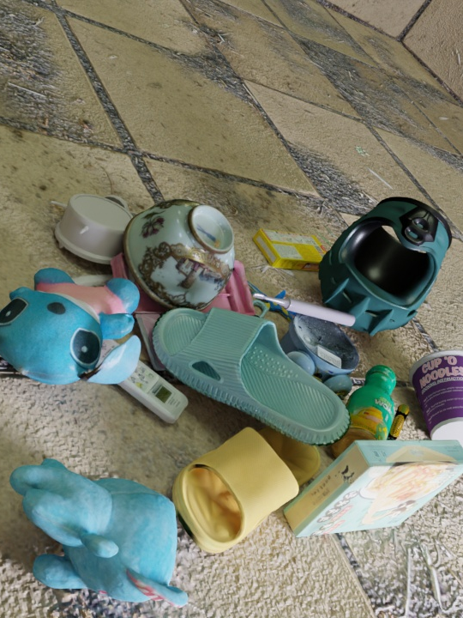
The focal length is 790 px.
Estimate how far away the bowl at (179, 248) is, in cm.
104.4
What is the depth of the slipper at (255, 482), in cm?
89.5
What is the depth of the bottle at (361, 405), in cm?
111.4
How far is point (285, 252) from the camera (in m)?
1.391
